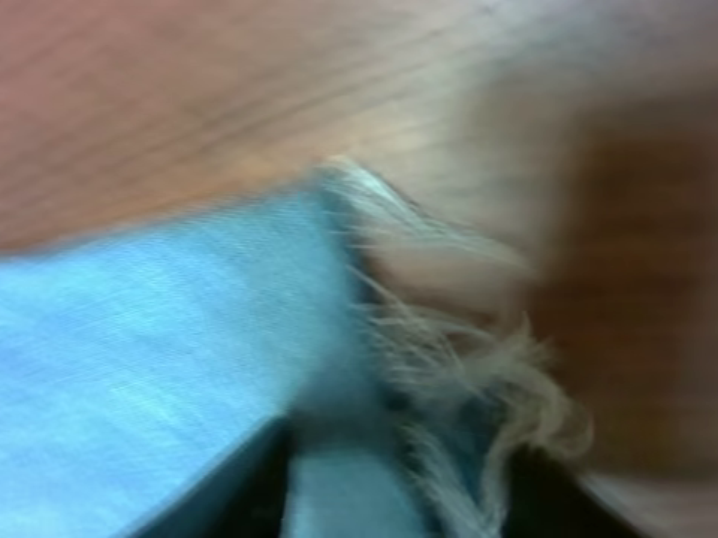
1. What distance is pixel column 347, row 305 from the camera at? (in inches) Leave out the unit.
3.8
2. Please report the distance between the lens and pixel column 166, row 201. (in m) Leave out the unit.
0.108
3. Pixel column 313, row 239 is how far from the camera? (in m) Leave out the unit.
0.097
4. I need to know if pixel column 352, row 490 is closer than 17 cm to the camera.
yes
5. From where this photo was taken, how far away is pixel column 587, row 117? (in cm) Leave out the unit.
7.5
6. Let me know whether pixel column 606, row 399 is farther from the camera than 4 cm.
yes
